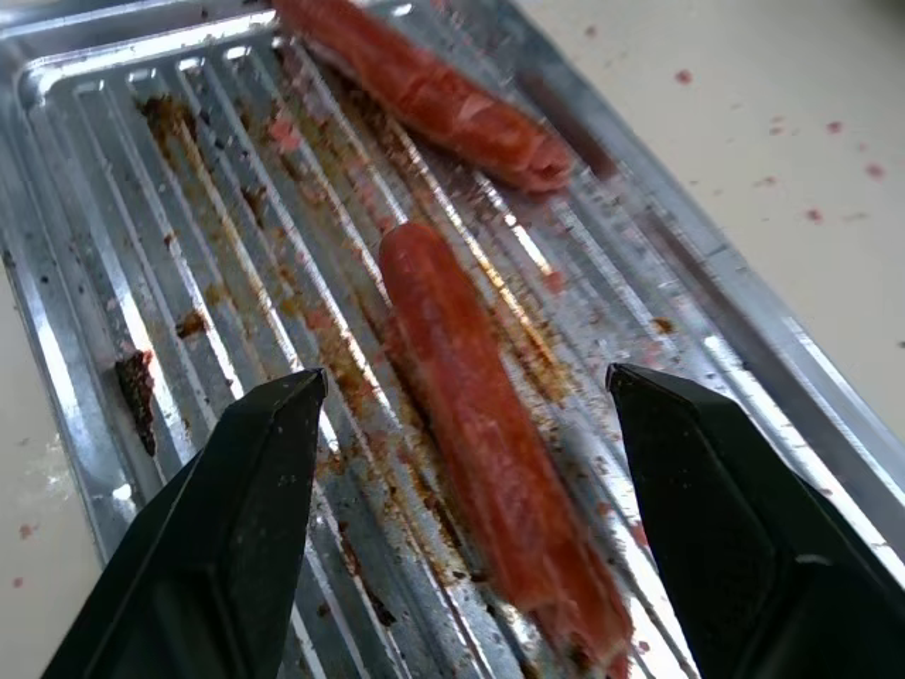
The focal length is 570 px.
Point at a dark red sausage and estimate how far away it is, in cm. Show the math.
Position in the image: (488, 451)
Edges: (447, 483), (542, 438)
Size in pixels = √((542 − 447)² + (483 − 438)²) = 105 px
Actual size ≈ 2.0 cm
Depth = focal length × actual size ÷ size in pixels = 570 × 2.0 ÷ 105 = 10.9 cm
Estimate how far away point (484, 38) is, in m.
0.152
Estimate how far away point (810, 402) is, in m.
0.116
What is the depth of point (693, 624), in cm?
8.0
